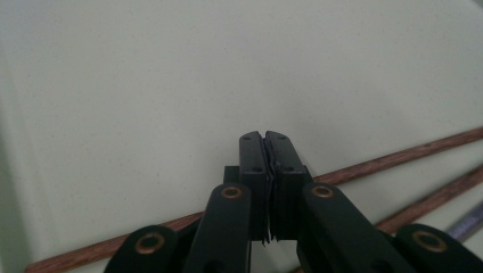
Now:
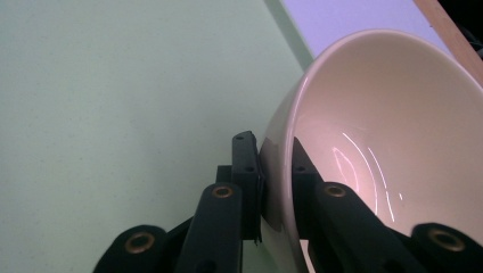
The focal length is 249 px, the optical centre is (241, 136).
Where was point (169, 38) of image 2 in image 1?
out of view
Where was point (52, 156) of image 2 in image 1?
[122, 71]
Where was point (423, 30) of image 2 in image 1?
out of view
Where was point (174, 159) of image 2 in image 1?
[244, 54]
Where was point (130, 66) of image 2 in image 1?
out of view
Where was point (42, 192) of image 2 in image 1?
[119, 104]
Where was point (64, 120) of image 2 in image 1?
[127, 38]
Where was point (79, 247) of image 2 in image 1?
[161, 151]
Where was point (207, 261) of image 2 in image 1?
on the gripper
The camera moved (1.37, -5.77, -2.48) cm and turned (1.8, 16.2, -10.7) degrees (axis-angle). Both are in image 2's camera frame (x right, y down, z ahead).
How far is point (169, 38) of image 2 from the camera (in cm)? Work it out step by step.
In image 1: out of view, so can't triangulate
Estimated depth ≈ 18.6 cm
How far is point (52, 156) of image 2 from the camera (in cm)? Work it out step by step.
In image 1: (122, 71)
Lens distortion: small
Corrected for the turn = (122, 71) rotated by (-1.8, -16.2, 10.7) degrees = (39, 35)
Disparity in y = 35 - 156 = -121 px
Pixels from centre = 35 - 136 = -101 px
Depth = (focal length × move down - pixels from centre × move ahead) / disparity = (249 × (-5.77) - (-101) × (-2.48)) / (-121) = (-1436.73 - 250.48) / (-121) = -1687.21 / (-121) = 13.9 cm
